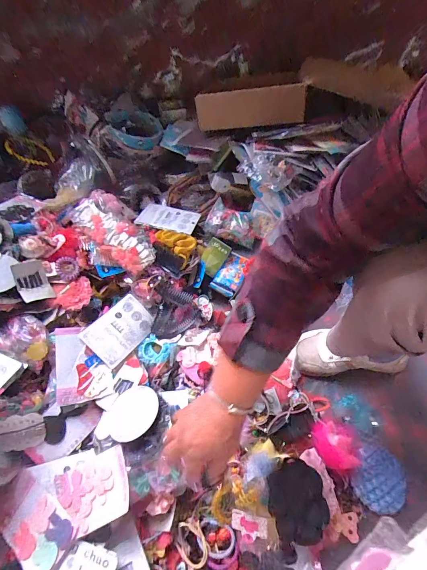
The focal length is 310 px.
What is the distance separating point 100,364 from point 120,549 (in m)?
0.294

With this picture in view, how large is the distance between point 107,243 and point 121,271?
0.071m

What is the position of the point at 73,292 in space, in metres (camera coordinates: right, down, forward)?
(-0.301, 0.017, 0.672)

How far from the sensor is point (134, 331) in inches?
26.20

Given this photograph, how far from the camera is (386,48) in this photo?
1.126 m

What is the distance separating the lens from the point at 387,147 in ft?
0.733

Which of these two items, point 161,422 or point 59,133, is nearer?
point 161,422

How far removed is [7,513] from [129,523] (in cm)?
21.4

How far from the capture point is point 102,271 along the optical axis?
713mm

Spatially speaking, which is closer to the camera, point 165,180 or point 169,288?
point 169,288

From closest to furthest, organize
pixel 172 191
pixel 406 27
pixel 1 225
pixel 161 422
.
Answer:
pixel 161 422, pixel 1 225, pixel 172 191, pixel 406 27

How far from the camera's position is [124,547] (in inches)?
18.99

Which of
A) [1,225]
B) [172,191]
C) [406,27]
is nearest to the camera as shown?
[1,225]

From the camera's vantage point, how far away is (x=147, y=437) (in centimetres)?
50.2

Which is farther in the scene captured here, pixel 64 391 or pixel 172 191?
pixel 172 191

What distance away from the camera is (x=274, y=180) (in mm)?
709

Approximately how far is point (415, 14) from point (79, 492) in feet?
5.438

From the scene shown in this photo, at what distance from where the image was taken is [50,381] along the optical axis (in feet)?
1.960

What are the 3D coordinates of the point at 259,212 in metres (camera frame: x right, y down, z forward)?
(0.124, -0.194, 0.841)

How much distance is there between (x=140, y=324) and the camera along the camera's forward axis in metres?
0.679

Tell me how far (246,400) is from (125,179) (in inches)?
32.79

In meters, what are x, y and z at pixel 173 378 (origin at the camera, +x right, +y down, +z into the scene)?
(-0.080, 0.185, 0.623)

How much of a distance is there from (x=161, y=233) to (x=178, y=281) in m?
0.120
